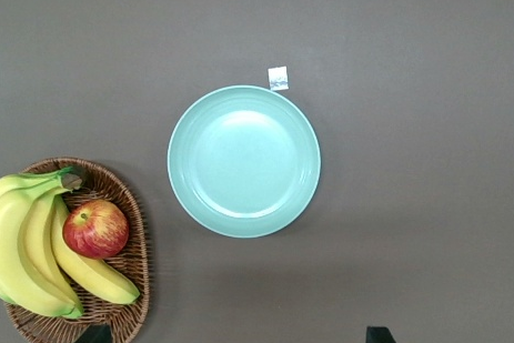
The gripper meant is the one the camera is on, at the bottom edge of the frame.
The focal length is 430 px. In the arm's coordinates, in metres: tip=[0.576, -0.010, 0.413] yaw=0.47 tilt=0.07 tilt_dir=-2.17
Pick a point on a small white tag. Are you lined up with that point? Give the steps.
Small white tag: at (278, 73)
Spot straight below the gripper: (278, 182)
Offset right in the image ~ 0.002 m
Offset up in the image ~ 0.143 m
Image right, in the arm's axes = (cos(yaw), sin(yaw)) = (cos(0.47), sin(0.47)) = (0.892, 0.453)
Image up, in the arm's axes = (-sin(yaw), cos(yaw)) = (-0.453, 0.892)
Move = offset right * image right + offset up * image up = 0.002 * (0.892, 0.453) + 0.143 * (-0.453, 0.892) = (-0.063, 0.128) m
New position = tip + move = (0.576, -0.010) + (-0.063, 0.128) = (0.513, 0.118) m
Distance to move = sqrt((-0.063)**2 + 0.128**2) = 0.143 m
Lined up (within 0.02 m)? 0.143 >= 0.02, so no
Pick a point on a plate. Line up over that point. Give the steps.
Plate: at (243, 148)
Spot straight below the gripper: (278, 182)
Offset right in the image ~ -0.045 m
Offset up in the image ~ 0.045 m
Image right, in the arm's axes = (cos(yaw), sin(yaw)) = (cos(0.47), sin(0.47)) = (0.892, 0.453)
Image up, in the arm's axes = (-sin(yaw), cos(yaw)) = (-0.453, 0.892)
Move = offset right * image right + offset up * image up = -0.045 * (0.892, 0.453) + 0.045 * (-0.453, 0.892) = (-0.061, 0.020) m
New position = tip + move = (0.576, -0.010) + (-0.061, 0.020) = (0.515, 0.010) m
Distance to move = sqrt((-0.061)**2 + 0.020**2) = 0.064 m
Lined up to begin with (within 0.02 m)? 0.064 >= 0.02, so no
